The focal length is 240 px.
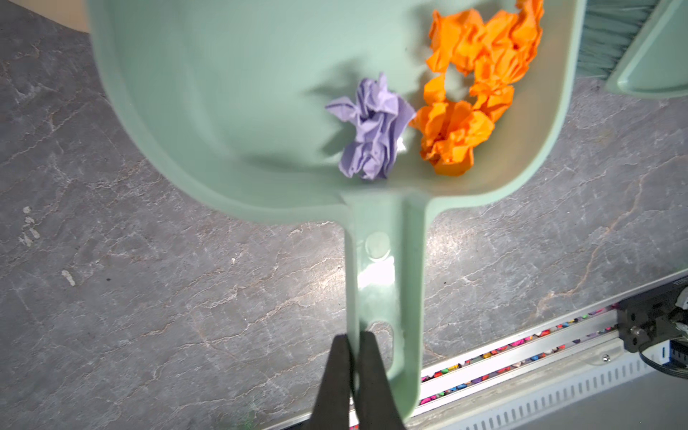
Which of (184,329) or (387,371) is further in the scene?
(184,329)

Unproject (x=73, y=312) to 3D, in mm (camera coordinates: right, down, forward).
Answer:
(-284, 97, 250)

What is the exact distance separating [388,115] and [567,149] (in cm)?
28.7

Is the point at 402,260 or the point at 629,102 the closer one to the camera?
the point at 402,260

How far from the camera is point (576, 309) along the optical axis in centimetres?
31.2

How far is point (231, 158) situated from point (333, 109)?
0.04 meters

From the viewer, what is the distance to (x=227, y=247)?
25.3 cm

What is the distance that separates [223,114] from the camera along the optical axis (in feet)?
0.30

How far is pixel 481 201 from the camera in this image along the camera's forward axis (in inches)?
3.30

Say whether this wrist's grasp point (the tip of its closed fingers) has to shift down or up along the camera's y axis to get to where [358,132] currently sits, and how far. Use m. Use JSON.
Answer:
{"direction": "up", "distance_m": 0.081}

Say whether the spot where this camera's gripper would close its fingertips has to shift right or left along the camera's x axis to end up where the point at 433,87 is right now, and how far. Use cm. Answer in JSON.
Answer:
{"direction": "right", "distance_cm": 3.6}

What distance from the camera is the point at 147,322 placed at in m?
0.26

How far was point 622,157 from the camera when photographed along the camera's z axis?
0.916 ft

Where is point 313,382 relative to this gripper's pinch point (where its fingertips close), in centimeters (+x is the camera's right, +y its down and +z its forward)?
(-4.3, 14.7, 20.6)

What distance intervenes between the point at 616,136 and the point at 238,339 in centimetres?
47.8

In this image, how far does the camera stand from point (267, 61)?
0.300ft

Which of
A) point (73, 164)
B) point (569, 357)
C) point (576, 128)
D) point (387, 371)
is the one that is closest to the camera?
point (387, 371)

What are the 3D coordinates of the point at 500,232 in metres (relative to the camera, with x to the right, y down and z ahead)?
(0.176, 0.022, 0.280)

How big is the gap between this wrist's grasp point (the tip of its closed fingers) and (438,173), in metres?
0.08

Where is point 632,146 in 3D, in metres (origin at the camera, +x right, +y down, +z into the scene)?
(0.327, -0.071, 0.278)

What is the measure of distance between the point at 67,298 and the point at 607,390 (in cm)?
67.5

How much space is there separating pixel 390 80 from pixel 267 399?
1.124ft

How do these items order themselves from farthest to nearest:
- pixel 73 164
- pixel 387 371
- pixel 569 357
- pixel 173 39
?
pixel 569 357 → pixel 73 164 → pixel 387 371 → pixel 173 39

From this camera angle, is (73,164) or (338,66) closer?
(338,66)

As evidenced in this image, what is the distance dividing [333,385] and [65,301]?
0.34m

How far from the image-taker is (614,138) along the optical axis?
0.899 ft

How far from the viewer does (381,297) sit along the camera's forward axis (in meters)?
0.09
